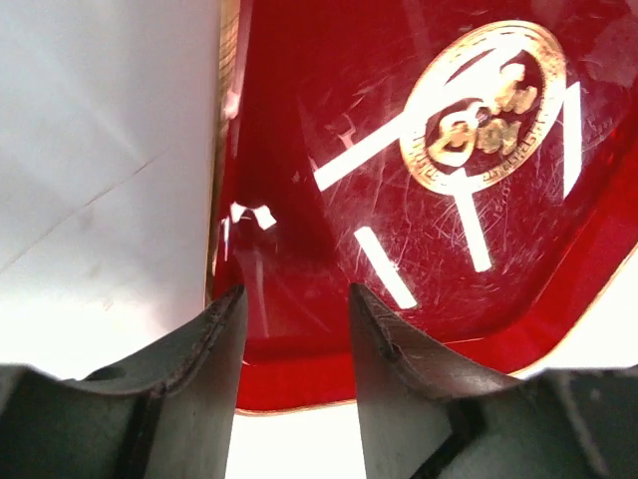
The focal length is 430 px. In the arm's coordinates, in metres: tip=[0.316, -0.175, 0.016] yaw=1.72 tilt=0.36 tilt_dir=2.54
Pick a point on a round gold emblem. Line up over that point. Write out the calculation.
Round gold emblem: pixel (487, 92)
Spot straight below the gripper: (289, 276)
Gap right in the image ≈ 0.063 m
Gap up in the image ≈ 0.062 m
Image right, in the arm's axes = (cos(yaw), sin(yaw)) = (cos(1.72), sin(1.72)) = (-0.149, 0.989)
Image up, in the arm's axes = (-sin(yaw), cos(yaw)) = (-0.989, -0.149)
Move = gap right × image right + gap up × image up = 0.063 × (-0.149, 0.989) + 0.062 × (-0.989, -0.149) = (-0.071, 0.053) m
Goal = tip + move = (0.316, -0.175) + (-0.071, 0.053) = (0.245, -0.122) m
Distance to move = √((-0.071)² + 0.053²) = 0.089 m
Already lined up (within 0.02 m)? 0.089 ≥ 0.02, so no
